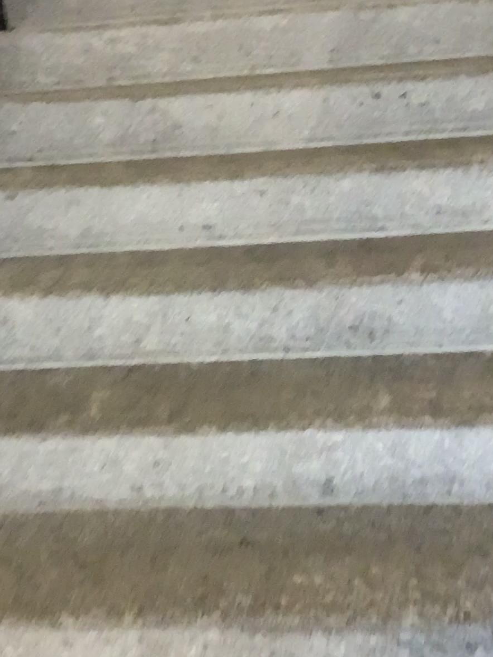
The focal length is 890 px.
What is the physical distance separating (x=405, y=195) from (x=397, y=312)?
361mm

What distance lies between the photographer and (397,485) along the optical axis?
4.83 ft

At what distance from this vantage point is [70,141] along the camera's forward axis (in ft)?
7.22

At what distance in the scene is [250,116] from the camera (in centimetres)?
220

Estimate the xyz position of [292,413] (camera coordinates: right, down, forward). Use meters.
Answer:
(0.08, 0.14, 1.51)

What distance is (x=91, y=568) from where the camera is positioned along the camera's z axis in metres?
1.33

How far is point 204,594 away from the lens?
49.8 inches

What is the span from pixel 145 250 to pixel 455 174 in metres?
0.68

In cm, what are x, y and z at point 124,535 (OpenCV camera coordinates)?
(-20, 33, 142)

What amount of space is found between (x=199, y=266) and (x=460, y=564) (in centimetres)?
79

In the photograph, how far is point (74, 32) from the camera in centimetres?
249

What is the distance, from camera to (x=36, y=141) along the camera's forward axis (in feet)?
7.25

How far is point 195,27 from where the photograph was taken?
2483 mm

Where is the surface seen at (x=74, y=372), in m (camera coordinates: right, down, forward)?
(-0.33, 0.08, 1.67)

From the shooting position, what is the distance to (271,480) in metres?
1.48
